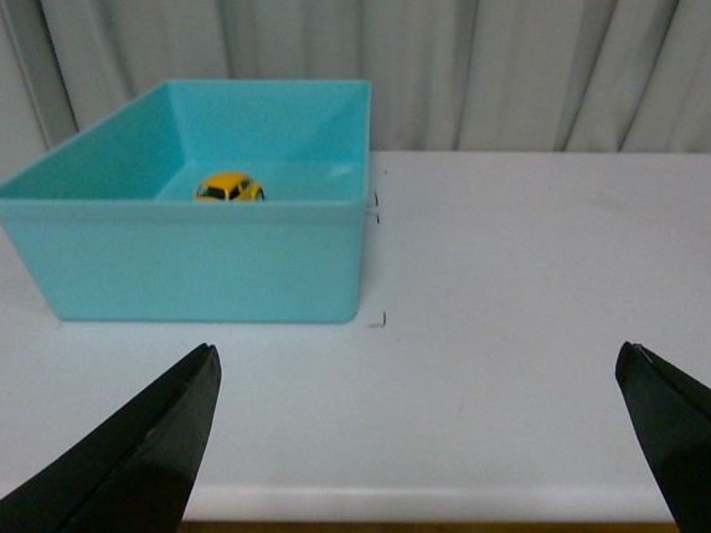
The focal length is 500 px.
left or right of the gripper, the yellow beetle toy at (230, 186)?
Left, as far as I can tell.
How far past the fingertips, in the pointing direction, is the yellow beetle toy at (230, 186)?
It's 38.2 centimeters.
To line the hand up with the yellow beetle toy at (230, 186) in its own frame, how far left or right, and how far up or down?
Move 14.5 centimeters to the left and 13.0 centimeters down.
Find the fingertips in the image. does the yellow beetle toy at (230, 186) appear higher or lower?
The yellow beetle toy at (230, 186) is higher in the image.
